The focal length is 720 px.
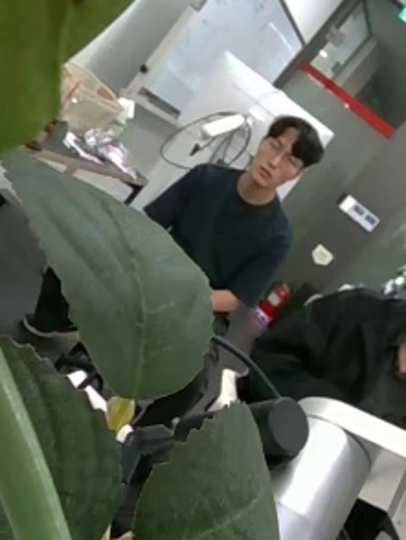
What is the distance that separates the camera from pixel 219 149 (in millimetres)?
3713

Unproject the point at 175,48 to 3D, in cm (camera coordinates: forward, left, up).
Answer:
(393.3, 15.5, 119.1)

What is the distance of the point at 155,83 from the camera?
397.4cm

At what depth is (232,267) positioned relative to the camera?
2.687 metres

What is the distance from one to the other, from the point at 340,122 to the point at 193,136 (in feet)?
6.061

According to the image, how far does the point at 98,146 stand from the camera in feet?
10.075

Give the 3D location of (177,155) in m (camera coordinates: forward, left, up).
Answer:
(3.891, 0.144, 0.611)

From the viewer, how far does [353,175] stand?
5.249 meters

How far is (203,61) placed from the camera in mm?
4243

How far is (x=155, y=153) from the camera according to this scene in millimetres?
4162

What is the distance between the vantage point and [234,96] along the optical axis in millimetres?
3952

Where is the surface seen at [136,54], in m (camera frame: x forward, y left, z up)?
(3.840, 0.355, 1.142)

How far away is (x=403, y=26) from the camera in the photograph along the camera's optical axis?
5431 mm
